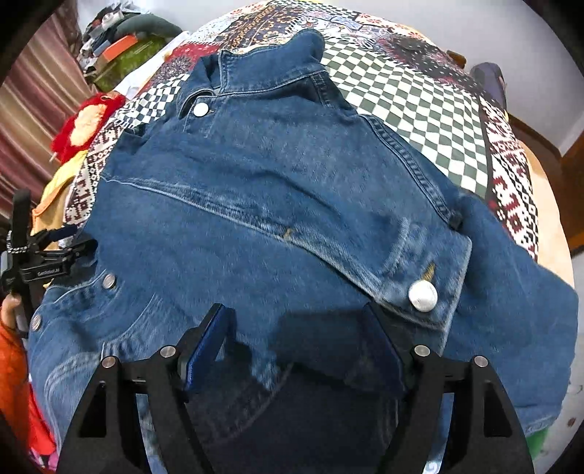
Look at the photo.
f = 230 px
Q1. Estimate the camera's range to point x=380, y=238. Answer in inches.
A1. It's 4.9 in away.

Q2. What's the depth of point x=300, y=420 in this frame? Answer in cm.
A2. Approximately 9.6 cm.

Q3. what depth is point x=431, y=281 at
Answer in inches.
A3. It's about 4.1 in away.

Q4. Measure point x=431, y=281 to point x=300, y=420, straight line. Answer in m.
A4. Best guess: 0.105 m.

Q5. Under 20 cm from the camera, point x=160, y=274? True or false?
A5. true

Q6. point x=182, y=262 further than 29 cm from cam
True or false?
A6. false

